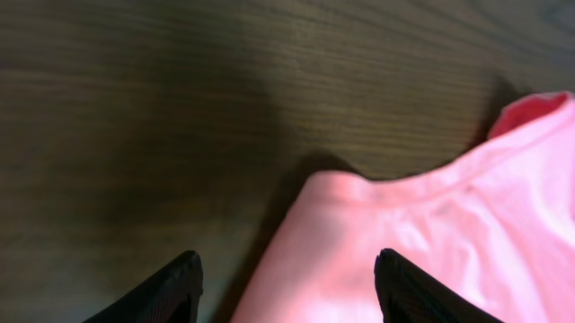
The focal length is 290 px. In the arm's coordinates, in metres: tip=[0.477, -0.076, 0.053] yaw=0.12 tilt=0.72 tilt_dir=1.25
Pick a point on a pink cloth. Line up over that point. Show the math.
Pink cloth: pixel (473, 218)
Where the gripper would land: (246, 246)
Error right in the image ≈ 0.163 m
Error up in the image ≈ 0.016 m
Image right, in the arm's axes = (cos(yaw), sin(yaw)) = (cos(0.12), sin(0.12)) = (0.993, 0.120)
Image up, in the arm's axes = (-sin(yaw), cos(yaw)) = (-0.120, 0.993)
Move = error right × image right + error up × image up = 0.163 × (0.993, 0.120) + 0.016 × (-0.120, 0.993) = (0.160, 0.035) m
Goal = tip + move = (0.477, -0.076) + (0.160, 0.035) = (0.637, -0.041) m
Distance to move = √(0.160² + 0.035²) = 0.164 m
Lined up to begin with (within 0.02 m)? 0.164 ≥ 0.02, so no
